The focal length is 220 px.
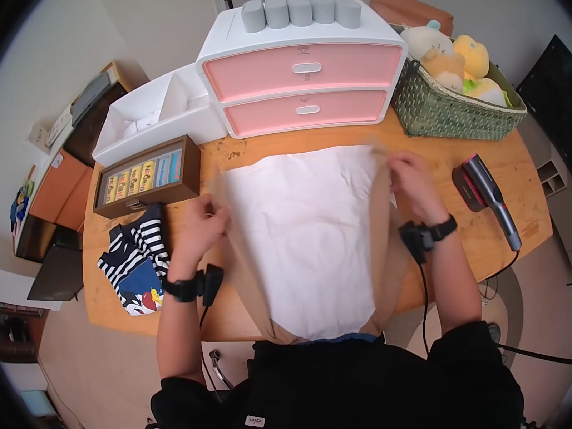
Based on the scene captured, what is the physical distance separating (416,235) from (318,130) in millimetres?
314

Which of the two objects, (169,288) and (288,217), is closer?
(169,288)

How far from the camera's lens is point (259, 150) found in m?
0.462

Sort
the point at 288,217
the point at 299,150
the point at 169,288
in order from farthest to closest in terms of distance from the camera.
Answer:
the point at 299,150, the point at 288,217, the point at 169,288

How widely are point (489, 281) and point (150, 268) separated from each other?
1.653 metres

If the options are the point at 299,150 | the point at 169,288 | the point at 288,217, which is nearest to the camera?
the point at 169,288

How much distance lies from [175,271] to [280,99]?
35.0 cm

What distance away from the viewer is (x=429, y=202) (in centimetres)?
28.2

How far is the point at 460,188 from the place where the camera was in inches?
14.96

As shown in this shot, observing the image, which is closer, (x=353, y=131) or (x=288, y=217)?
(x=288, y=217)

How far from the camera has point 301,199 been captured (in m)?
0.415

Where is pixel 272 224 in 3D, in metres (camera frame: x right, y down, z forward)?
(-0.026, 0.018, 0.406)

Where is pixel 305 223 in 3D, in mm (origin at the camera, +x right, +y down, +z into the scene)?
(36, 16, 400)

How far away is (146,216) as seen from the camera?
0.411m

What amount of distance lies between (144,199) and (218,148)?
203mm

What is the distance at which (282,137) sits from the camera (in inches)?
18.41

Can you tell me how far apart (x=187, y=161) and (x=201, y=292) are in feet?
0.833

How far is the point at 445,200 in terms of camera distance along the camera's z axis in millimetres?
391

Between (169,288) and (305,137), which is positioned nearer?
(169,288)

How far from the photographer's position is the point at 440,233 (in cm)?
27.7

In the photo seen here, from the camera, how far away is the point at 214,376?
84.0cm

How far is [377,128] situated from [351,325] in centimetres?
43.4

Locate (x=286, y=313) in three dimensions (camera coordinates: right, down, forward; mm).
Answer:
(-1, 177, 367)
